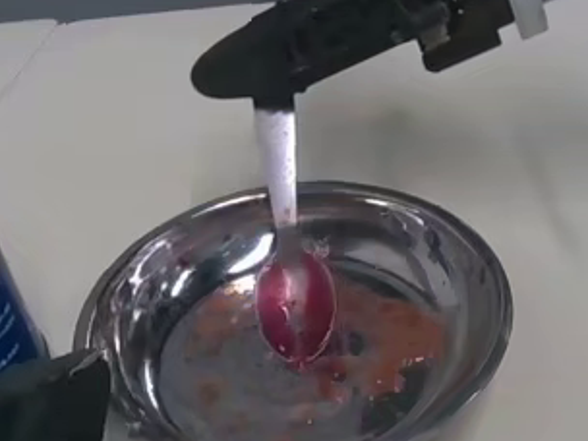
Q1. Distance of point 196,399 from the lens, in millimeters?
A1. About 247 mm from the camera.

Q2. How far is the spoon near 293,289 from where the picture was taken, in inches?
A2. Somewhere near 10.1 in.

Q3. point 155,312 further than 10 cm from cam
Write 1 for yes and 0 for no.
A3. 1

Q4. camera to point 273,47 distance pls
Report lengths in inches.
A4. Point 273,47 sits about 10.0 in away.

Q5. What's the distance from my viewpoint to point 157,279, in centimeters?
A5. I'd estimate 28.0 cm.

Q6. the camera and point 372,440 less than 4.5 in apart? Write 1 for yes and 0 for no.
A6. 0

